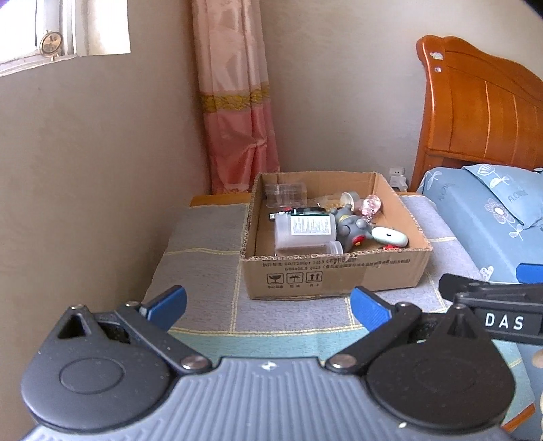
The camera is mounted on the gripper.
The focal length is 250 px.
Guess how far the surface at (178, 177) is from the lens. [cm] Approx. 61.8cm
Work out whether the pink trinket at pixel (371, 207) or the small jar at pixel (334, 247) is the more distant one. The pink trinket
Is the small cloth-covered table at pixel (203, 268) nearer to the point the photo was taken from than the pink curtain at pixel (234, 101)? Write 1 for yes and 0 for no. 1
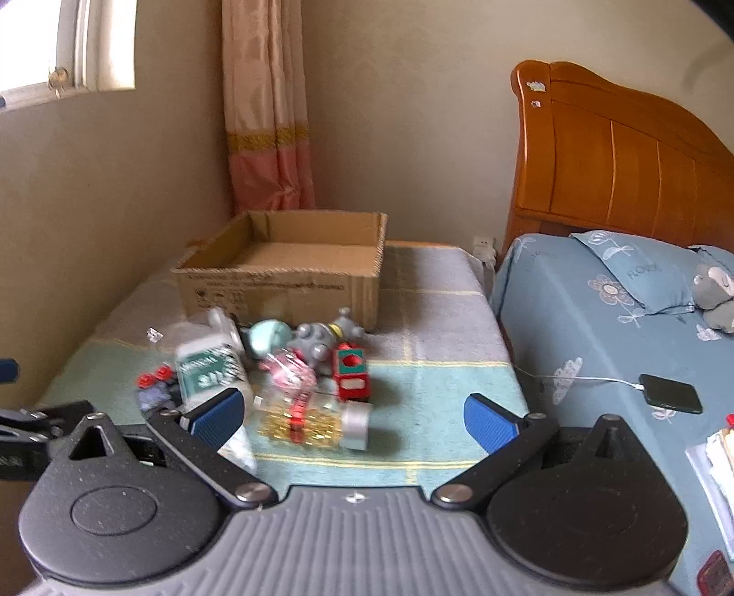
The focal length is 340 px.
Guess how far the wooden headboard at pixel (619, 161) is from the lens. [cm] Approx. 82.2cm
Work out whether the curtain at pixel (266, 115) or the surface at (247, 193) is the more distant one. The surface at (247, 193)
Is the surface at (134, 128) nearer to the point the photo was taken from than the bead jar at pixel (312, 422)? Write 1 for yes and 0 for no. 0
